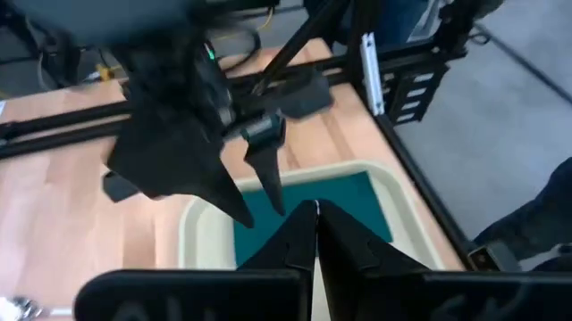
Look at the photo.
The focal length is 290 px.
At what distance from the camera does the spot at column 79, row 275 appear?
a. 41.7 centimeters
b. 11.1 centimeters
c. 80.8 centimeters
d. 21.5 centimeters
a. 41.7 centimeters

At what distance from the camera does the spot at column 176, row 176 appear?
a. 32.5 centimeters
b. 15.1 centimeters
b. 15.1 centimeters

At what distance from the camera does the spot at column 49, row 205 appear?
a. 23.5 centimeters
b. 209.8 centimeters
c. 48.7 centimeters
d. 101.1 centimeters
c. 48.7 centimeters

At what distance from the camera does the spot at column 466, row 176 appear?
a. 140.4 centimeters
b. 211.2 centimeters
a. 140.4 centimeters

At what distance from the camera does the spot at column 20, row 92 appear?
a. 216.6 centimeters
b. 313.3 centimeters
a. 216.6 centimeters

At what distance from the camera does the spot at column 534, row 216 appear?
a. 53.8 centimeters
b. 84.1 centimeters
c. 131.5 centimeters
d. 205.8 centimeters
b. 84.1 centimeters

